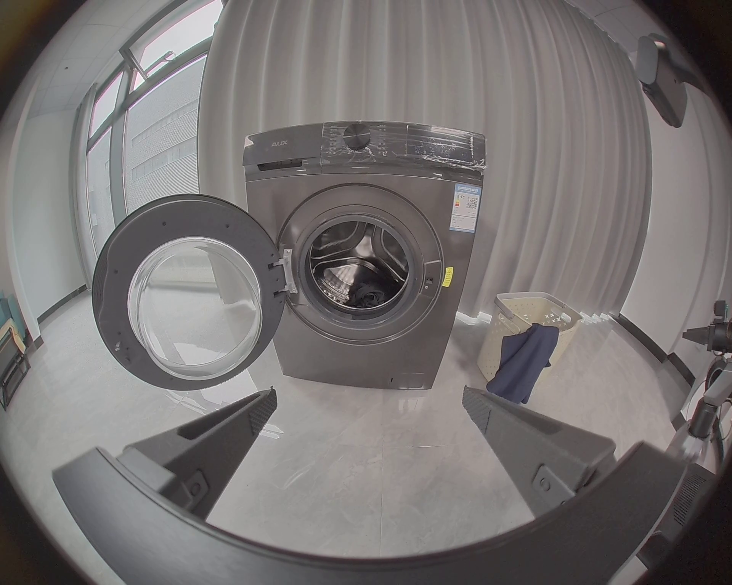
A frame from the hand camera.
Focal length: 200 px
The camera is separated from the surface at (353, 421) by 60cm.
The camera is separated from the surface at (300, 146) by 37cm.
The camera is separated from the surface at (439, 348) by 60cm.
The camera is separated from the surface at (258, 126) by 73cm.
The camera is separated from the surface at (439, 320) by 55cm.
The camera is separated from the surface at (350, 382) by 70cm.
